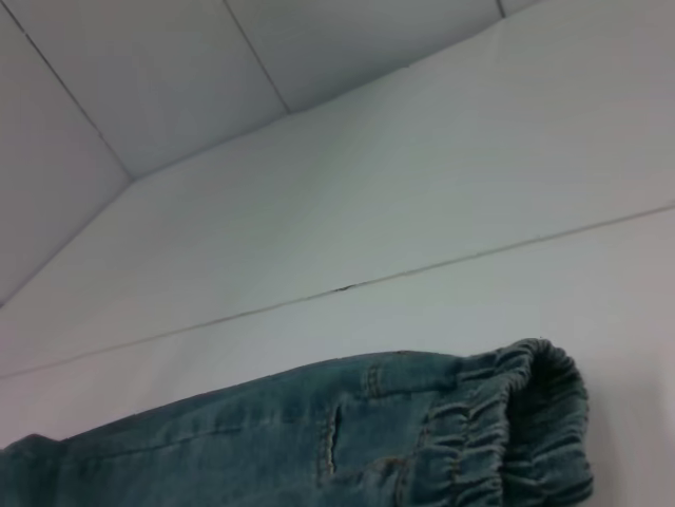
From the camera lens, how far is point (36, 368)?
72.4 centimetres

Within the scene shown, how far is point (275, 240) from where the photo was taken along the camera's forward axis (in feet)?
2.254

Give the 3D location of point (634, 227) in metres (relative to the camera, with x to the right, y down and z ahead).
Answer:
(0.184, -0.018, 0.409)

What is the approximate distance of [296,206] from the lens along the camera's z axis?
74.2cm

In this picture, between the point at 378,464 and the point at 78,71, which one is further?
the point at 78,71

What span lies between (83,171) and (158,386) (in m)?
0.773

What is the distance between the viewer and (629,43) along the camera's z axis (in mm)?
653

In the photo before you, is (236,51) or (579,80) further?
(236,51)

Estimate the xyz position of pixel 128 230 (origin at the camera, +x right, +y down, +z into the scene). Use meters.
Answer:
(-0.343, -0.039, 1.023)

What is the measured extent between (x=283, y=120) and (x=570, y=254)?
2.583ft

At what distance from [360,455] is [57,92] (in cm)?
108.9

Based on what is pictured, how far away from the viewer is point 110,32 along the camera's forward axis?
3.660 ft

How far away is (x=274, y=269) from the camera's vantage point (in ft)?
2.047

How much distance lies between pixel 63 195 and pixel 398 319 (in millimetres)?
895

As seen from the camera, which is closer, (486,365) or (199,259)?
(486,365)

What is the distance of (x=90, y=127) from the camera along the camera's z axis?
4.032 ft

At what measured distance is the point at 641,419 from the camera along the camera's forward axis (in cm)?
29.4

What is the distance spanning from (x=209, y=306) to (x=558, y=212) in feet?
1.120

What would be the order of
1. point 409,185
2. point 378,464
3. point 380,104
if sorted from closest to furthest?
point 378,464
point 409,185
point 380,104

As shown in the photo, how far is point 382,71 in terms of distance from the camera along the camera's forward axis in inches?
40.45

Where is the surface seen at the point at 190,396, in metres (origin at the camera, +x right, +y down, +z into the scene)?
(-0.121, 0.112, 0.507)

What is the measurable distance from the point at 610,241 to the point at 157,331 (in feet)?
1.421

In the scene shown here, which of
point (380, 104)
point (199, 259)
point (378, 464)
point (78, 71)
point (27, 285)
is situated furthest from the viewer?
point (78, 71)
